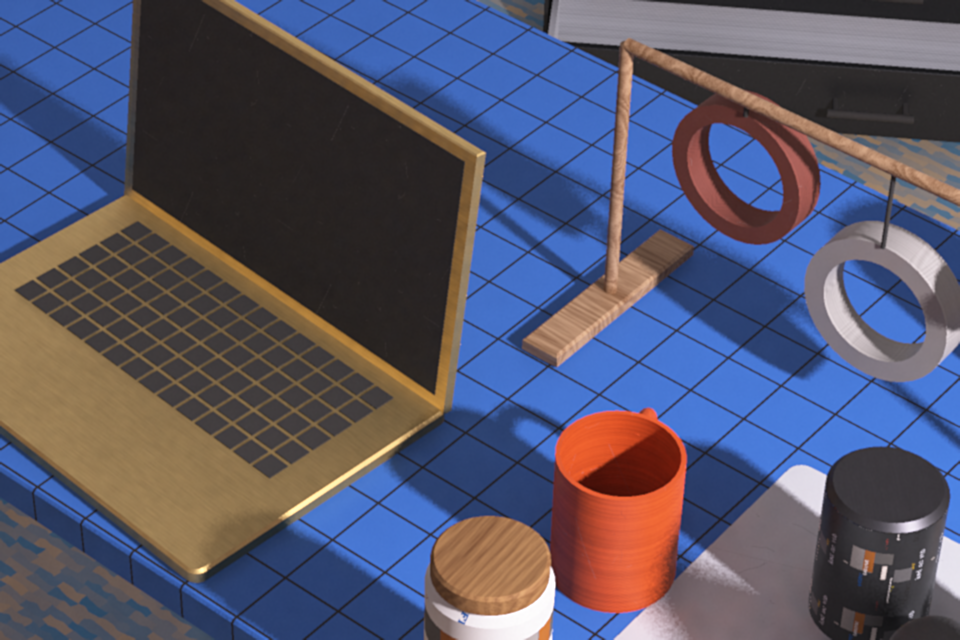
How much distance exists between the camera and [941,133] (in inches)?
137.41

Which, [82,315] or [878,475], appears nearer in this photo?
[878,475]

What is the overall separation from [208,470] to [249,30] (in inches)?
11.56

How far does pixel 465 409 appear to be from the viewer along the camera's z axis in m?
1.81

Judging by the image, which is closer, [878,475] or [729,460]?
[878,475]

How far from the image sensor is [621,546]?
1.64m

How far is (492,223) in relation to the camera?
1.97m

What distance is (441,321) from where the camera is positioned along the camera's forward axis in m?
1.76

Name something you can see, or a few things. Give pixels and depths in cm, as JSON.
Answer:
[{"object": "mug", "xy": [611, 531], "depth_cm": 163.0}, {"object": "can", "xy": [877, 543], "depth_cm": 159.0}]

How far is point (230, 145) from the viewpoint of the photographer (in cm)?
185.5

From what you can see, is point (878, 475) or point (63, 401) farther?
point (63, 401)

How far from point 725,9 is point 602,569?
2.03m

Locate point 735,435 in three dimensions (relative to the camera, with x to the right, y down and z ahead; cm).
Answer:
(17.0, 7.7, 180.1)

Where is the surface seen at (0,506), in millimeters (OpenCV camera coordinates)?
(-523, 204, 2959)

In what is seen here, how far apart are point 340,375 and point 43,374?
199 mm

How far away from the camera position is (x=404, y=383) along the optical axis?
5.949 ft

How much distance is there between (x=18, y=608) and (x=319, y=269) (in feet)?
3.70

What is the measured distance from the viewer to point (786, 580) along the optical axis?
1.70 m
